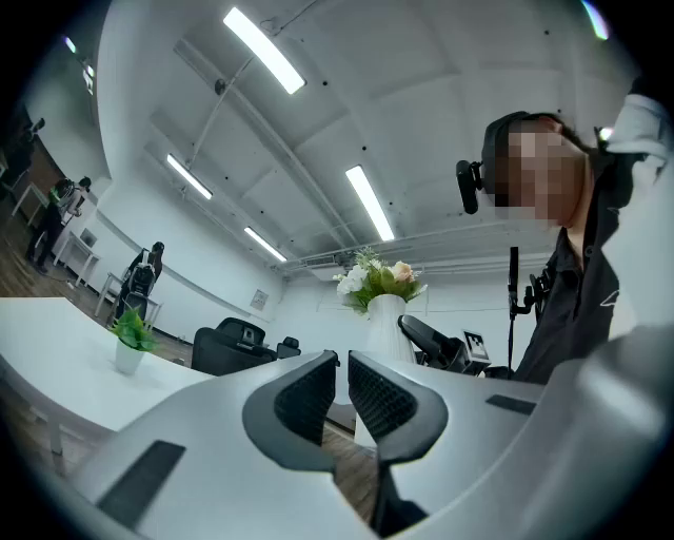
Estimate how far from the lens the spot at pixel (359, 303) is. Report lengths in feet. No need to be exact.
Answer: Looks like 1 ft.
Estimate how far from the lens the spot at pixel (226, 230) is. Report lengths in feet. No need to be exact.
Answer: Looks like 13 ft.
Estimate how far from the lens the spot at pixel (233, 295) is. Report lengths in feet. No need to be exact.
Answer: Looks like 13 ft.
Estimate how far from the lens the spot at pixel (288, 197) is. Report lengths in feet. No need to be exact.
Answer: Looks like 10 ft.
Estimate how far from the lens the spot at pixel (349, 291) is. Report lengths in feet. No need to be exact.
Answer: Looks like 1 ft.
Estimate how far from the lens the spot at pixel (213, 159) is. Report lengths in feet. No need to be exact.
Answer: Looks like 8 ft.
